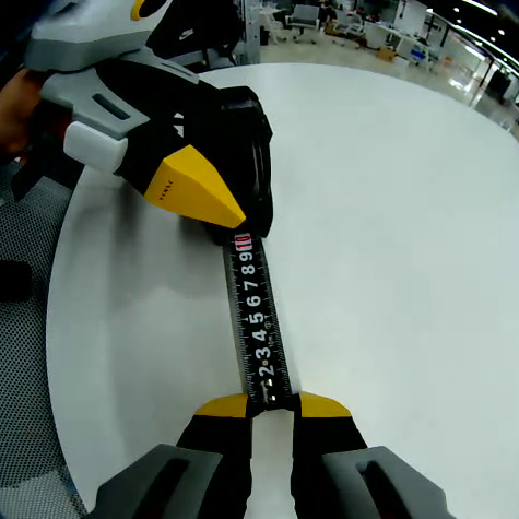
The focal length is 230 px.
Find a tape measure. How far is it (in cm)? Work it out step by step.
Location: (255, 319)
Edge pixels: (233, 326), (276, 318)
Span in the image = √((276 - 233)² + (326 - 318)²) = 44 px
Actual span ≈ 2.4 cm
Distance = focal length × actual span / span in the image = 230 × 2.4 / 44 = 12.5 cm
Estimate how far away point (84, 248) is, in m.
0.159
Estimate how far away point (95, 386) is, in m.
0.122
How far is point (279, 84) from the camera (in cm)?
24.8
